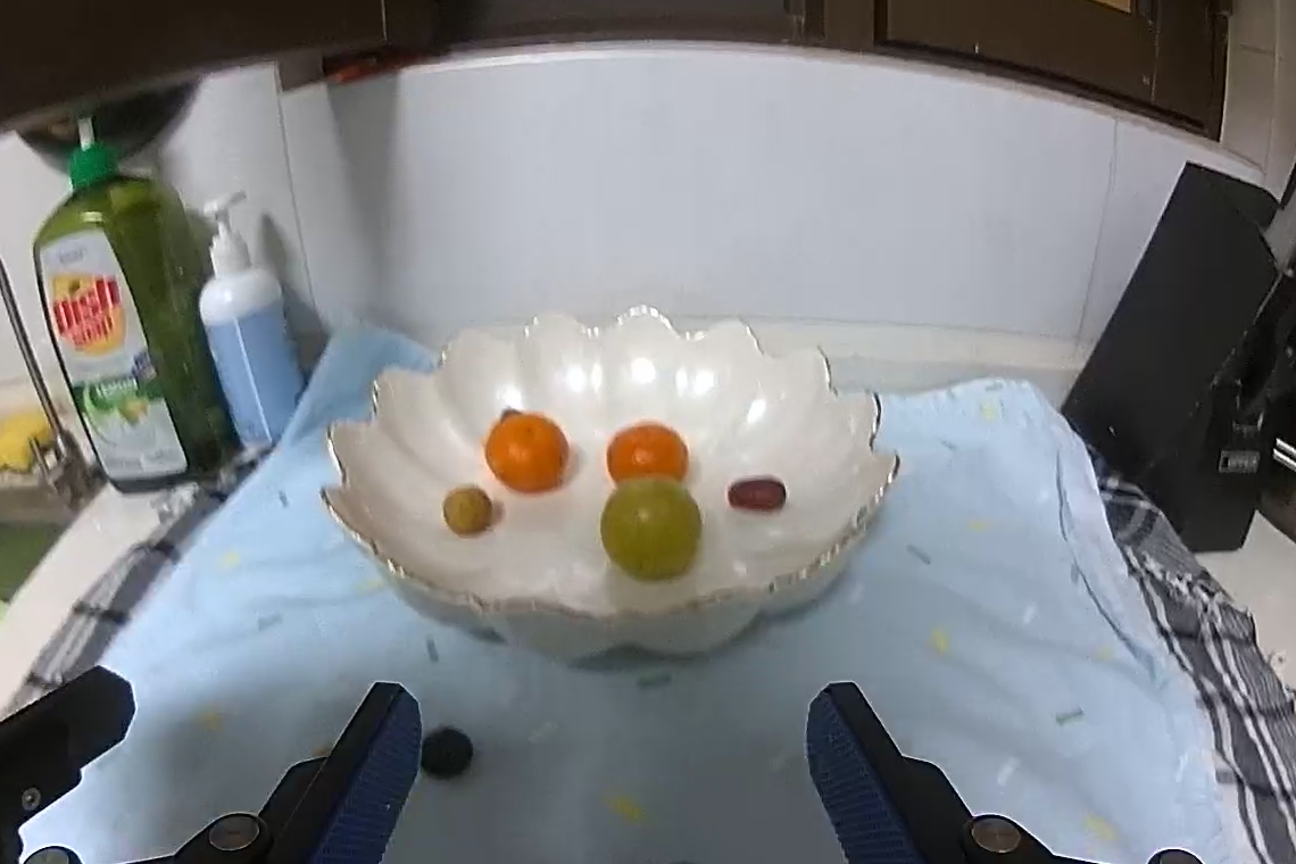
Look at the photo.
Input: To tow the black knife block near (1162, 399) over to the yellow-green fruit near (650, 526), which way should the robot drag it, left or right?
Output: left
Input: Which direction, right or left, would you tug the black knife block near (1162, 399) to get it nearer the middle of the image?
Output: left
